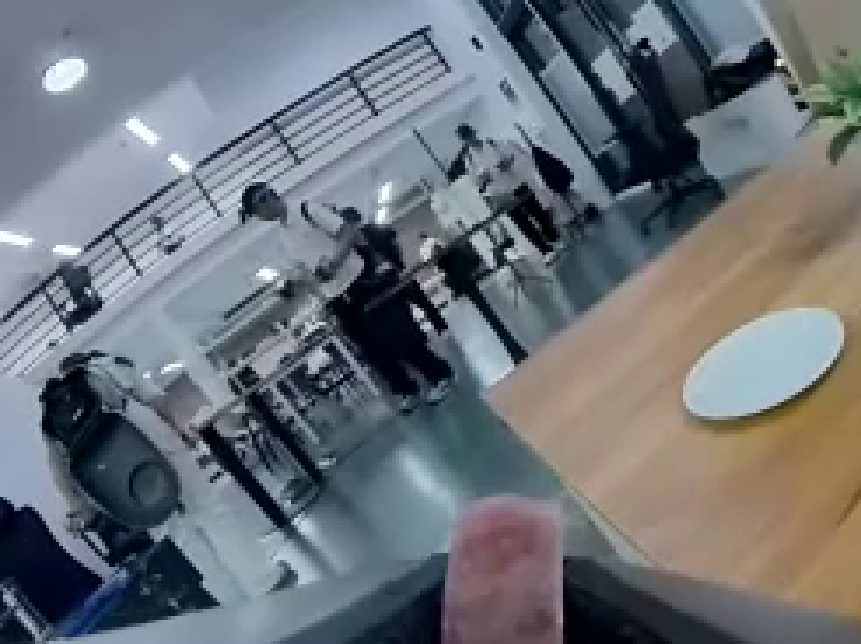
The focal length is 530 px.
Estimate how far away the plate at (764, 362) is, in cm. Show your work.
Physical size ≈ 16.0 cm
Opposite edges: (683, 406), (843, 326)
Apparent size = √((843 − 683)² + (406 − 326)²) = 179 px
Distance from the camera = focal length × physical size / apparent size = 530 × 16.0 / 179 = 47.4 cm
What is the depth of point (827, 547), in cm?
26.0
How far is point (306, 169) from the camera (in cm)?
605.8
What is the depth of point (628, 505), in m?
0.415
